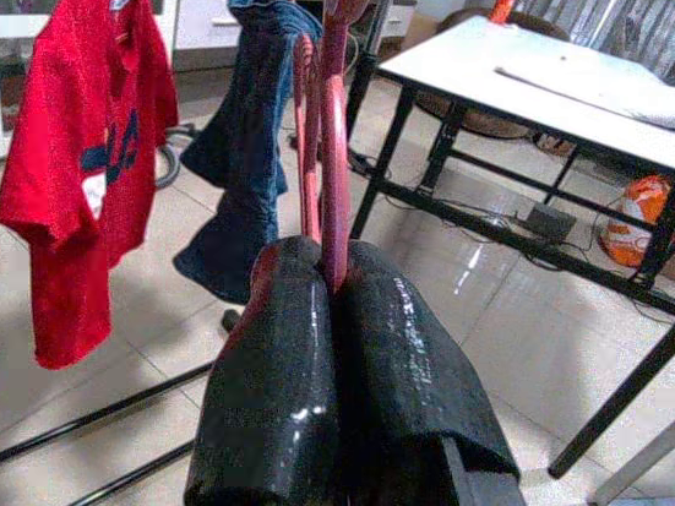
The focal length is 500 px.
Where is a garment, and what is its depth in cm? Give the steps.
Location: (99, 104)
Opposite edges: (38, 359), (125, 5)
Size in the image = sqrt((125 - 38)^2 + (359 - 5)^2) = 365 px
Physical size ≈ 40.0 cm
Depth = focal length * physical size / size in the image = 500 * 40.0 / 365 = 54.8 cm
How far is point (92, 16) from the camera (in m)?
0.455
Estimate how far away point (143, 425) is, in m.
0.891
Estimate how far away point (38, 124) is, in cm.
42.2
